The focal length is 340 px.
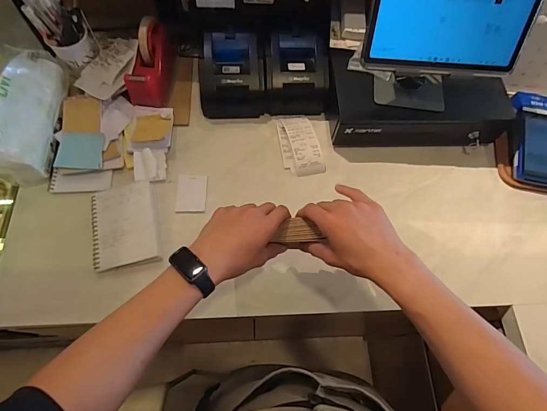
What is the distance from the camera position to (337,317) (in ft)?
4.677

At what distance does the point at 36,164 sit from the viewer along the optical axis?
59.7cm

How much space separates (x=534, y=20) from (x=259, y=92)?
453 mm

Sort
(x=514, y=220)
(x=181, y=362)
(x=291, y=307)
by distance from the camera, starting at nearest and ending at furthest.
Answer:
(x=291, y=307)
(x=514, y=220)
(x=181, y=362)

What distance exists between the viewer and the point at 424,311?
0.371 metres

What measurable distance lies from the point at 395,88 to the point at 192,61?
433 millimetres

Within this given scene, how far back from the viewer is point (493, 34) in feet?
1.728

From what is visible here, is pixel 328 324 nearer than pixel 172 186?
No

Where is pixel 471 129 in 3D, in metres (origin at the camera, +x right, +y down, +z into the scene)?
(0.387, -0.149, 0.675)

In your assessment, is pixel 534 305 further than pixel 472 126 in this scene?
No

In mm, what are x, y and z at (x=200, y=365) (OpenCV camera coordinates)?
(-290, 632, 1363)

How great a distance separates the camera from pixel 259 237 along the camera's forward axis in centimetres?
43.0

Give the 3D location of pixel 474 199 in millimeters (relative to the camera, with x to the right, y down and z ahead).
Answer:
(393, -12, 673)

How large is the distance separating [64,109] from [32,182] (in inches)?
6.04

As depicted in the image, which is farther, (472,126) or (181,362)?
(181,362)

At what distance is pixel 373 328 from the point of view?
4.367 feet

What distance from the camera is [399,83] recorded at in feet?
2.160

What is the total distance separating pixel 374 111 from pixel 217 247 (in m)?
0.409

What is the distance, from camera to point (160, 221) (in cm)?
60.7

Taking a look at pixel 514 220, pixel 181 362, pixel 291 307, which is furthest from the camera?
pixel 181 362

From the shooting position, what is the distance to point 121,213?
0.598 metres

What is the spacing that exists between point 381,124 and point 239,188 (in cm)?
29.5

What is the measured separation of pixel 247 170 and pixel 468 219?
1.421ft
